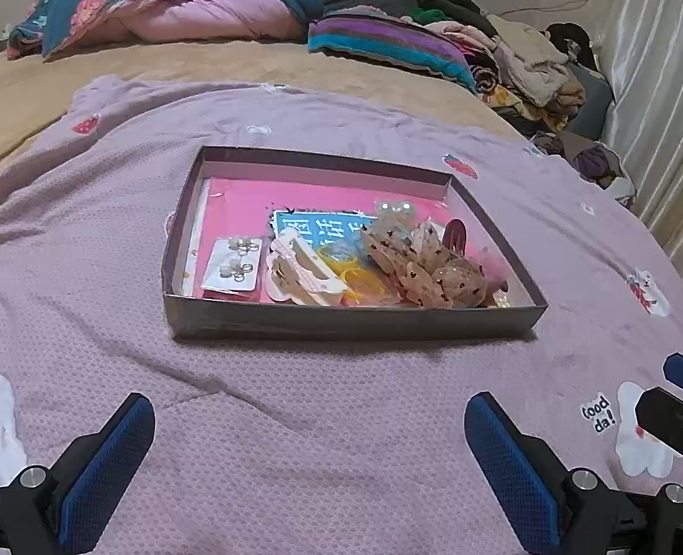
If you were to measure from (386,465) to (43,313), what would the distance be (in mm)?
255

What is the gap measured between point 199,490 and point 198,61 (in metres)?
0.966

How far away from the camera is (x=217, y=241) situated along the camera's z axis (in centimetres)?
31.3

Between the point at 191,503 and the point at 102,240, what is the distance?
0.233 meters

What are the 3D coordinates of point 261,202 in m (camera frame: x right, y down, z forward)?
(-0.080, -0.075, 0.374)

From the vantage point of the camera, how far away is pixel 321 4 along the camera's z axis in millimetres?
1133

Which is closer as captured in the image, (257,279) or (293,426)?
(293,426)

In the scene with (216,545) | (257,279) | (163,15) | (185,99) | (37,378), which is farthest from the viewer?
(163,15)

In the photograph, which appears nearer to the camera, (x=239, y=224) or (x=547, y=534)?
(x=547, y=534)

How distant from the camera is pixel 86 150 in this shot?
0.376 m

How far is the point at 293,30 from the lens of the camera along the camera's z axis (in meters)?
1.148

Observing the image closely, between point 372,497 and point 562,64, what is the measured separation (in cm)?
219.4

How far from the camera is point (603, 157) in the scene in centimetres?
139.6

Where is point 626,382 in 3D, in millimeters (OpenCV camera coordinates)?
(296, 102, 301)

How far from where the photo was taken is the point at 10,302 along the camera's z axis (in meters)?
0.210

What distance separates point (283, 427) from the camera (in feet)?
0.700

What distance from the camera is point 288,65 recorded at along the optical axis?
34.52 inches

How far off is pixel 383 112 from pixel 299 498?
0.661m

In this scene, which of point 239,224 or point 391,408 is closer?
point 391,408

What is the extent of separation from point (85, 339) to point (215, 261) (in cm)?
11.9

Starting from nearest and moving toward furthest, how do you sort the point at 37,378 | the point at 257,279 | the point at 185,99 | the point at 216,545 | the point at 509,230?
the point at 216,545
the point at 37,378
the point at 257,279
the point at 509,230
the point at 185,99

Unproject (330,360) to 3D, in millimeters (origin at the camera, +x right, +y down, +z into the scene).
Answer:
(-7, 56, 253)

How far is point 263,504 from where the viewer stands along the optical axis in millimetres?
176
